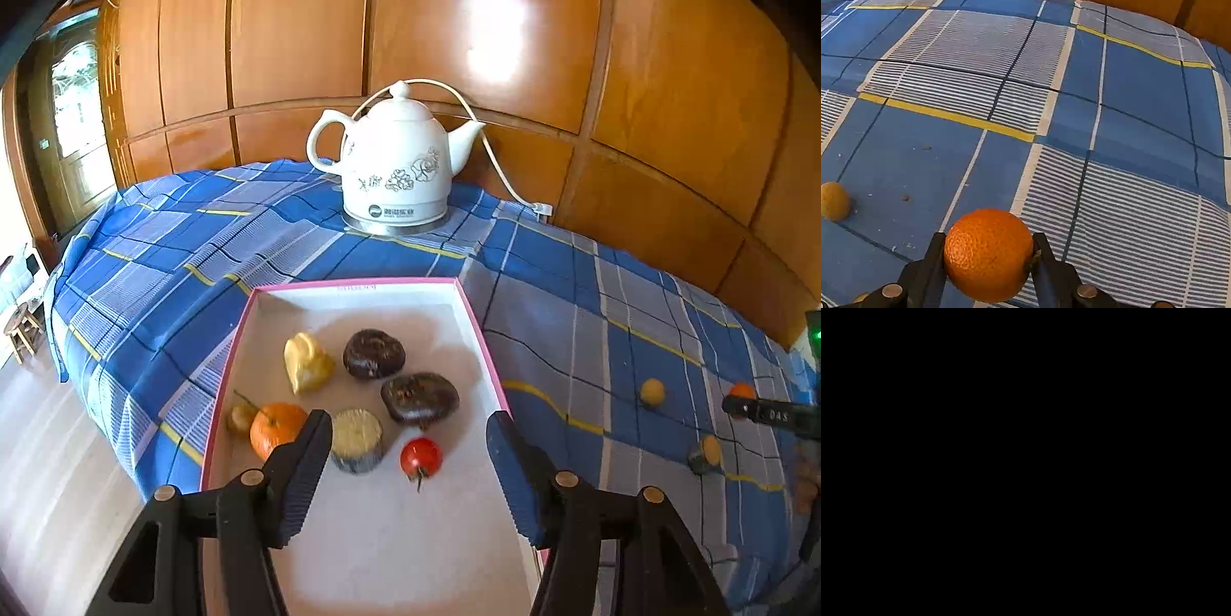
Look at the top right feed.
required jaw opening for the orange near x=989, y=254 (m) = 0.035
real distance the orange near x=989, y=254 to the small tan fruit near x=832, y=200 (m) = 0.123
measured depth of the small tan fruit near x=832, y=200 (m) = 0.158
